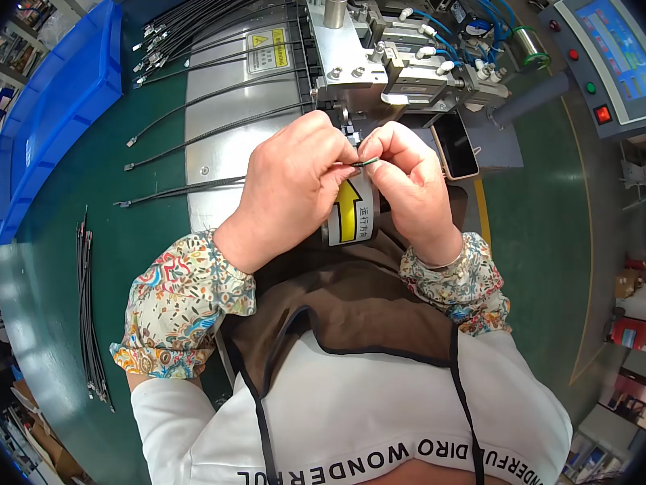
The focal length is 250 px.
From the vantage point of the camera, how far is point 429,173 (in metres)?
0.173

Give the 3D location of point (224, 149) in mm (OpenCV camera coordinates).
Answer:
(-113, -106, 256)

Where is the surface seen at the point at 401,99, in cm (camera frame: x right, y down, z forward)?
(8.6, -15.6, 23.0)

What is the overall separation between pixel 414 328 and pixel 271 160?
187mm

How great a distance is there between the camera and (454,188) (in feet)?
1.860

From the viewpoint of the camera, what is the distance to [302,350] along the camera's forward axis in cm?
20.5

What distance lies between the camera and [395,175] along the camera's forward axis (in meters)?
0.170

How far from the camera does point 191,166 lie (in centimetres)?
25.5

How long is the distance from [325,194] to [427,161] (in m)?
0.085

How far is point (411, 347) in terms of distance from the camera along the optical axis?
0.626 feet

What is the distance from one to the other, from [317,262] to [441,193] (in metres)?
0.353

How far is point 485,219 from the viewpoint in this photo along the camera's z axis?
1.155 metres

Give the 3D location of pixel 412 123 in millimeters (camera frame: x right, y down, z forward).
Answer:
(167, -222, 404)

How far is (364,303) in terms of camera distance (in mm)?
257

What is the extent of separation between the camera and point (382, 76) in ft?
0.605

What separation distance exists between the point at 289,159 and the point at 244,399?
18.4 centimetres
